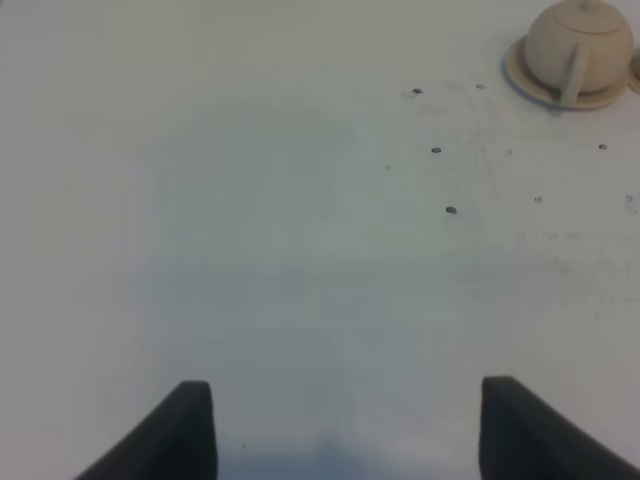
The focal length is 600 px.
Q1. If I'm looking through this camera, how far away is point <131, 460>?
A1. 0.089 m

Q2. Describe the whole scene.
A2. The view looks down on a mostly empty, pale surface with small dark marks scattered over its right side. A beige, rounded vessel with a handle sits on a saucer-like base in the top right corner, with part of another beige item at the edge beside it. Two dark, blurry gripper fingers reach in from the bottom corners.

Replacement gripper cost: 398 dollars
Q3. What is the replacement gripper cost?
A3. 398 dollars

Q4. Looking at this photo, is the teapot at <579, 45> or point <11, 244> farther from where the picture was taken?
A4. the teapot at <579, 45>

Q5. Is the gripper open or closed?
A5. The gripper is open, with a wide gap between its two dark fingers.

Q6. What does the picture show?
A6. A pale, marked surface with a beige, rounded vessel on a saucer-like base at the top right and two dark gripper fingers at the bottom.

